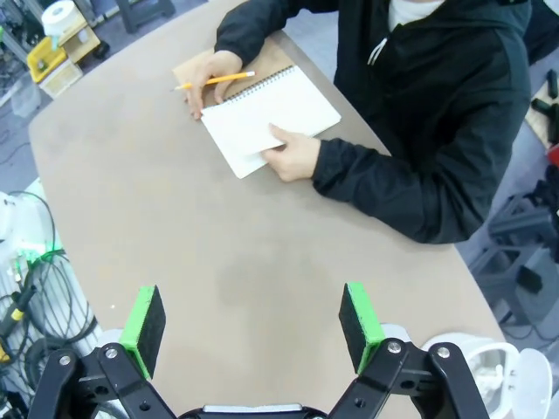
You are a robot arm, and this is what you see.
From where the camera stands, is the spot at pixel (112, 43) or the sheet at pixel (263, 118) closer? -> the sheet at pixel (263, 118)
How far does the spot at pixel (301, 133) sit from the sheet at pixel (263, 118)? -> around 96 mm
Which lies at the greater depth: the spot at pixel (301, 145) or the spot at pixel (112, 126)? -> the spot at pixel (112, 126)
